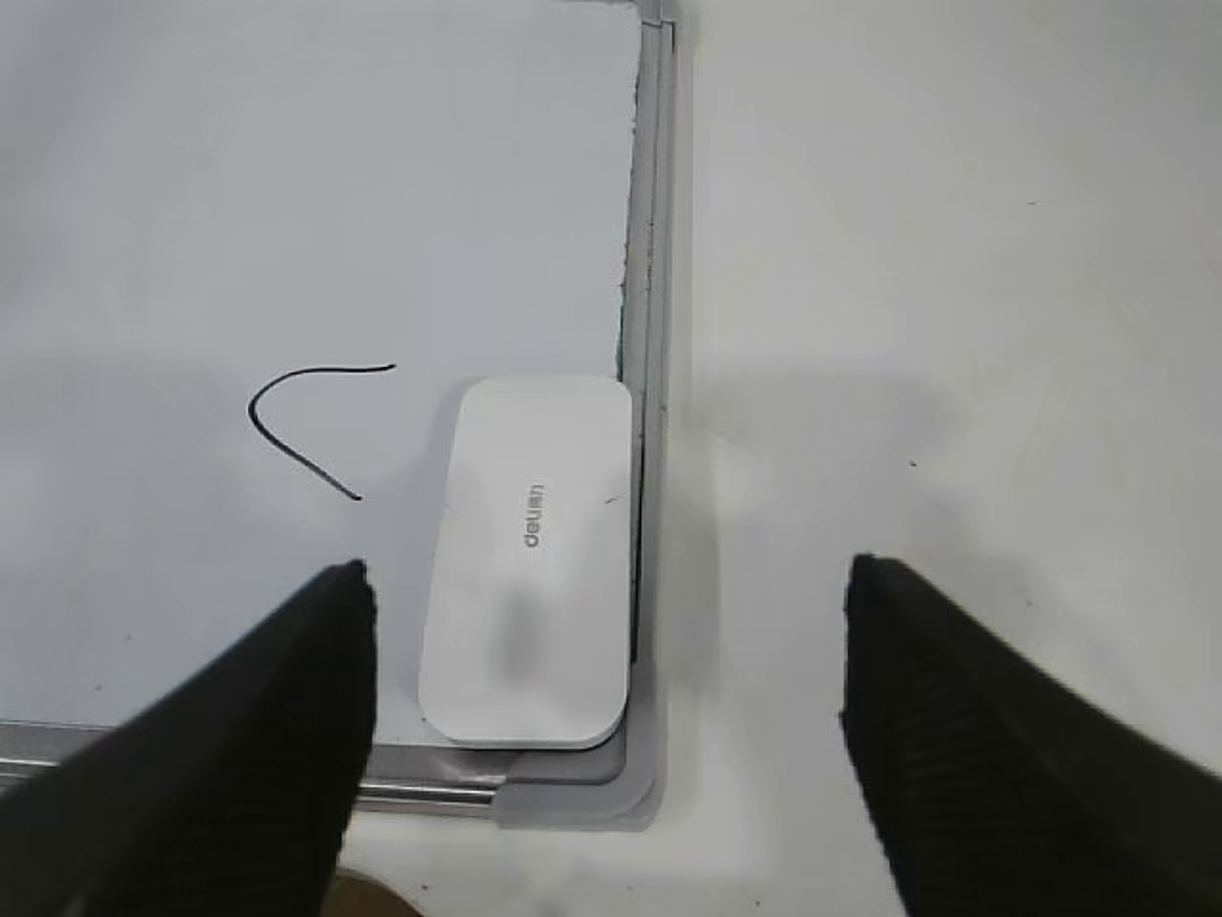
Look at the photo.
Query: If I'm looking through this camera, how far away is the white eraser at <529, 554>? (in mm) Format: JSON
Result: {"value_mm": 277}
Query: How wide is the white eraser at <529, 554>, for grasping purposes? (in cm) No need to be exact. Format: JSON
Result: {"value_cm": 6}
